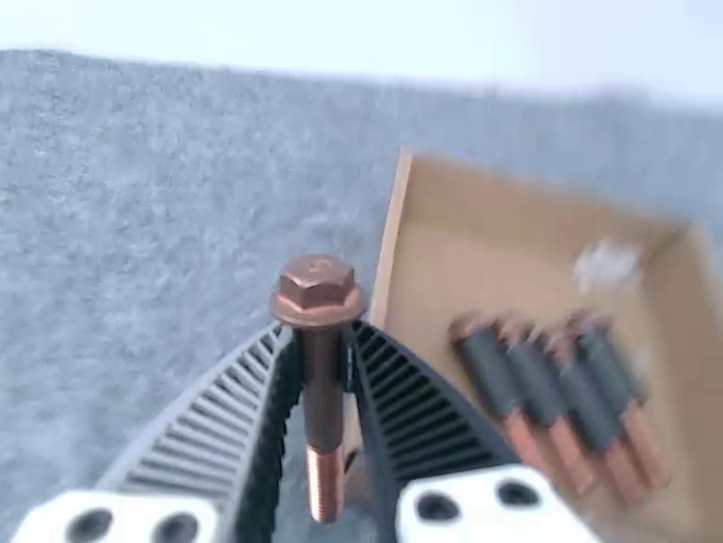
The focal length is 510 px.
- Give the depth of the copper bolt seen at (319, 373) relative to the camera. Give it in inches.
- About 4.6 in.
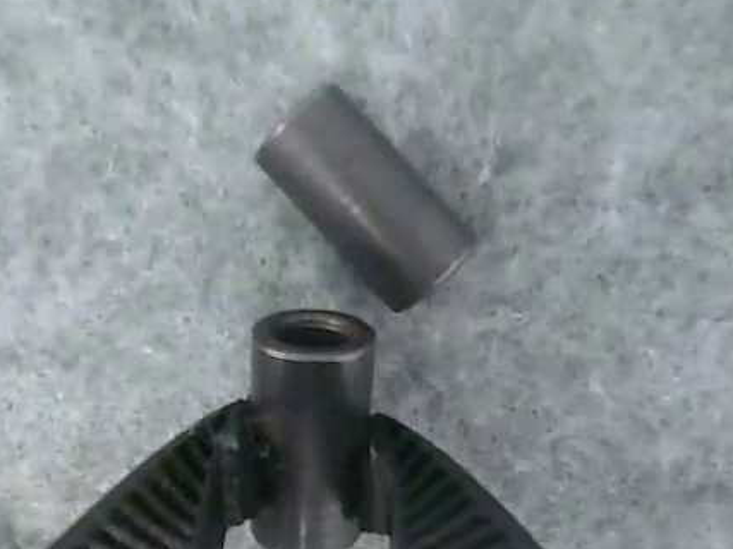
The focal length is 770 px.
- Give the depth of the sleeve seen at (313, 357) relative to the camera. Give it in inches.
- About 4.3 in.
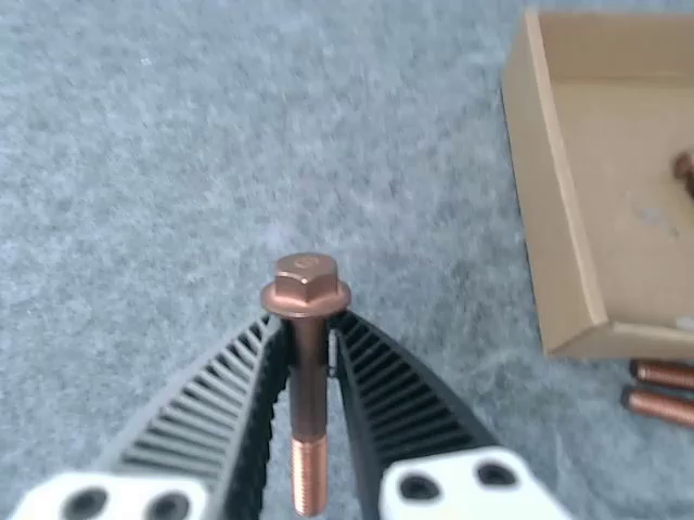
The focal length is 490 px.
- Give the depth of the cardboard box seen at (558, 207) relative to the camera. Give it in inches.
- About 7.1 in.
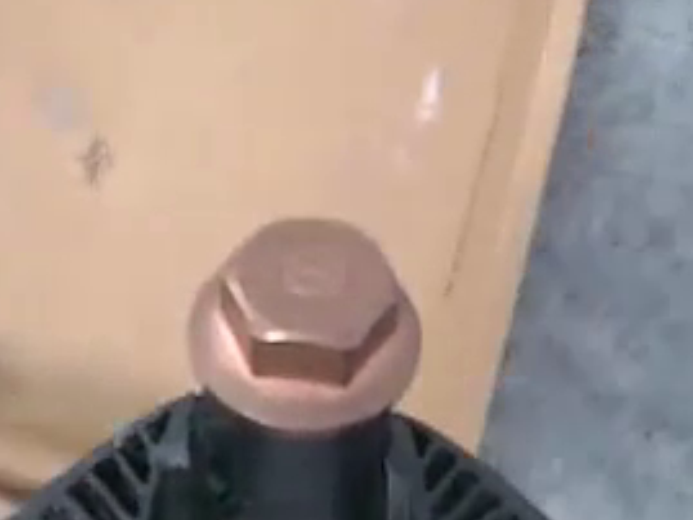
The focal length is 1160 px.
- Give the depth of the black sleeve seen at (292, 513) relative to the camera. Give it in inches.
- About 4.5 in.
